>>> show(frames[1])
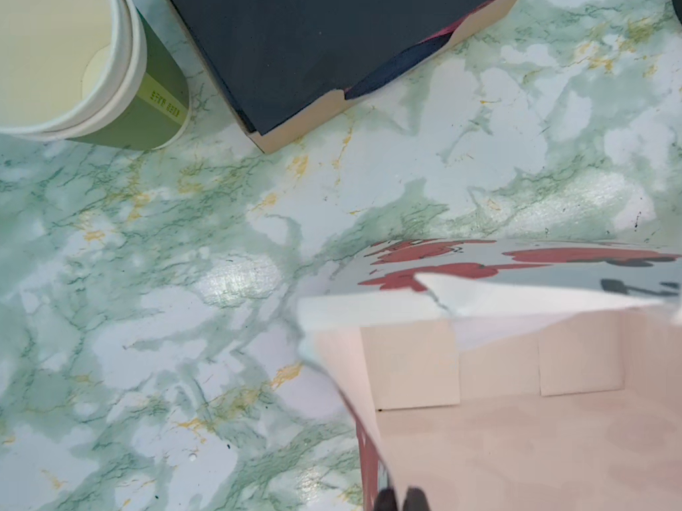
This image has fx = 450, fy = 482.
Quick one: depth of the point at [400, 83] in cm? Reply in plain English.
Approximately 32.5cm.

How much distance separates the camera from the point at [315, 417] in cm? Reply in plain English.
33.7cm, roughly.

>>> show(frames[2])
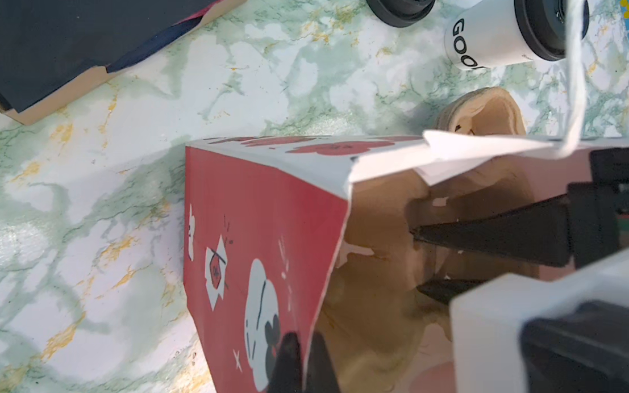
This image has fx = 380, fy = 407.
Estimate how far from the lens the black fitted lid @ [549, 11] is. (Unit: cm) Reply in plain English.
That's 34.2cm.

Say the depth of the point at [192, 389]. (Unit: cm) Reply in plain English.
I'd say 33.6cm.

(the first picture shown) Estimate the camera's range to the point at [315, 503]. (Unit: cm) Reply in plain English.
Estimated at 34.0cm.

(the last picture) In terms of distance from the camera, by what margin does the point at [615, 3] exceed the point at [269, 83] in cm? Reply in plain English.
By about 25.9cm.

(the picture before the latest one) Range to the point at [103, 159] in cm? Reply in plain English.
Depth: 33.0cm.

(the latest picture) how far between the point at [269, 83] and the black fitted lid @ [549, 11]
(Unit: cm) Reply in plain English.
It's about 26.3cm.

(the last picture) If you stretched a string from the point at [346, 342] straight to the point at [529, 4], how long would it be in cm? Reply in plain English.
About 32.8cm.

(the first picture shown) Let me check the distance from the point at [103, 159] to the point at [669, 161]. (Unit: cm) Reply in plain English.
It's about 42.0cm.

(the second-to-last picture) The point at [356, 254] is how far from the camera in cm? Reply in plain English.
Around 33.1cm.

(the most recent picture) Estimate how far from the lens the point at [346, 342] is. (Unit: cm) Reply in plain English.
That's 21.4cm.

